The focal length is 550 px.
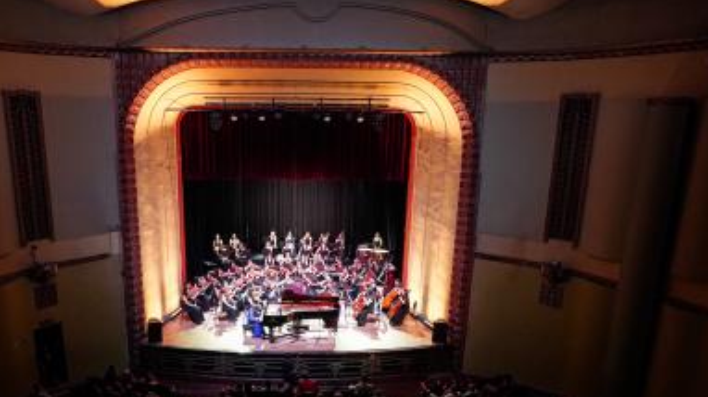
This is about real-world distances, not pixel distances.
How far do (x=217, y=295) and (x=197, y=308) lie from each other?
0.86 metres

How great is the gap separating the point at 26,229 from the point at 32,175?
1.00 metres

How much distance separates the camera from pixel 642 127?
31.5 feet

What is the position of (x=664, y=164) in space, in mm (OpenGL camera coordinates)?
(4658, 508, -9003)

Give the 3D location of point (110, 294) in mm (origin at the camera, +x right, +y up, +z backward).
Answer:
(-5146, -2012, -11105)

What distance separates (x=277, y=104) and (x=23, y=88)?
5.22 meters

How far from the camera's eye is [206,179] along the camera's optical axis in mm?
13509

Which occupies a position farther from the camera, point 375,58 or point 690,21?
point 375,58

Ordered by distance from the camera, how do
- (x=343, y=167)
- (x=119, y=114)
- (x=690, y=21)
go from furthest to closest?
(x=343, y=167) → (x=119, y=114) → (x=690, y=21)

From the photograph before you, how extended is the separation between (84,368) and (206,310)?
10.3 feet

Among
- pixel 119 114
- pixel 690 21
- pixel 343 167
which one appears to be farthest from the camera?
pixel 343 167

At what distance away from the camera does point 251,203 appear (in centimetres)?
1498

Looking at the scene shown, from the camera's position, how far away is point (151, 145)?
12.0 metres

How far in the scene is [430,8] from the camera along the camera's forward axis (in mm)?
11175

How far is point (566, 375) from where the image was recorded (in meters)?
11.0

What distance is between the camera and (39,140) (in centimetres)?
966

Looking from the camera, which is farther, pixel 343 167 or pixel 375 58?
pixel 343 167

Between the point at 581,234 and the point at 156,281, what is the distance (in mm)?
8934

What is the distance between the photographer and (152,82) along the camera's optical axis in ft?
35.7

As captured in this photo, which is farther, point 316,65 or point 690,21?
point 316,65

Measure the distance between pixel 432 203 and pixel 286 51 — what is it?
196 inches

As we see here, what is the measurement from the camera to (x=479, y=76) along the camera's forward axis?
11549 mm

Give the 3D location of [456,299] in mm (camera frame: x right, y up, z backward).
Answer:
(2182, -2200, -12256)
